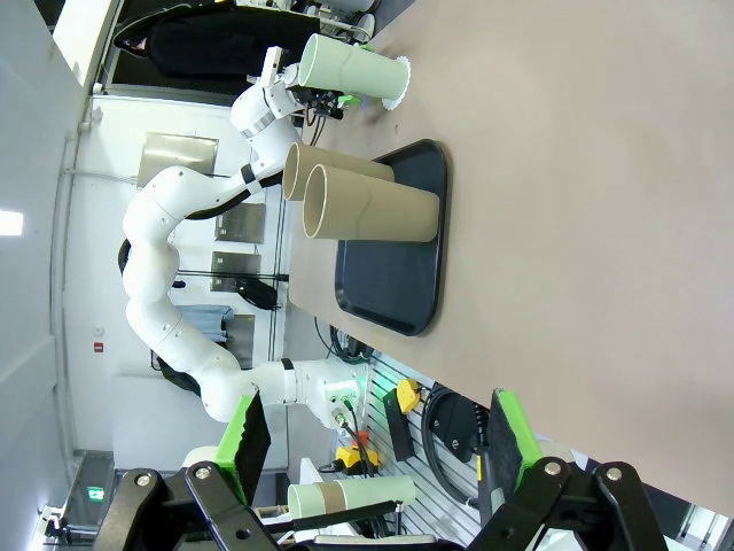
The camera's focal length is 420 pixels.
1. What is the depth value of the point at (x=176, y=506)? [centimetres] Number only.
9
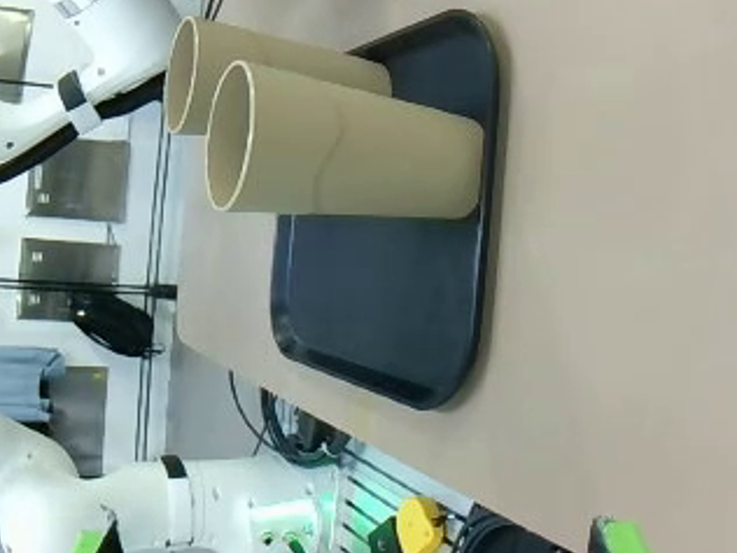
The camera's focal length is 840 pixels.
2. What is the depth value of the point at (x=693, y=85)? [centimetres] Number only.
37
